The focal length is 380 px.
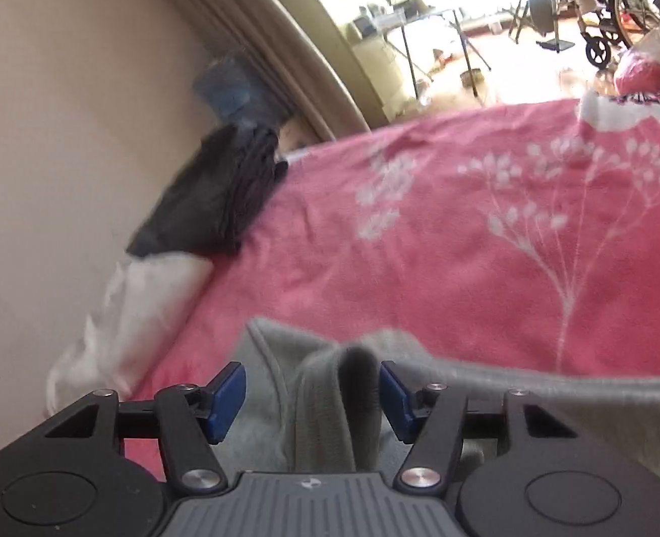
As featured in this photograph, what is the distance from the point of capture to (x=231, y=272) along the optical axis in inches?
17.69

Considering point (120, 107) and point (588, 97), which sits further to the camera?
point (120, 107)

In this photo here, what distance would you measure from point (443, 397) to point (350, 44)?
1.84 m

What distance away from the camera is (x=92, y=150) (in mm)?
1097

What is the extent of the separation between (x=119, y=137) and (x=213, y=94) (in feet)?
1.35

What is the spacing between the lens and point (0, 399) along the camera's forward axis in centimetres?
84.6

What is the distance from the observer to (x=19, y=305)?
92.7 cm

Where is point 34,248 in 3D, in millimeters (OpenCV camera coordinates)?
(-974, -76, 965)

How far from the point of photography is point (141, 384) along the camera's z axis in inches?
14.90

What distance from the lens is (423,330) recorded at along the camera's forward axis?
9.38 inches

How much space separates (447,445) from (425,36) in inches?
101.55

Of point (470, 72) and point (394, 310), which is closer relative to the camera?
point (394, 310)

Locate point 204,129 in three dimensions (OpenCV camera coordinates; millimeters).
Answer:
(-509, -577, 1423)

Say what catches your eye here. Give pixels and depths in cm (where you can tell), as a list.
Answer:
- folded black garment (218, 197): 46.7 cm
- white cloth (132, 308): 41.6 cm
- grey garment (356, 388)

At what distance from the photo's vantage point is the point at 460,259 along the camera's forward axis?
0.863ft

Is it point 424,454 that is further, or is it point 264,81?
point 264,81

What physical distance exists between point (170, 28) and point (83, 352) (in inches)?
57.44

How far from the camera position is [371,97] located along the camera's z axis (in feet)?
5.53
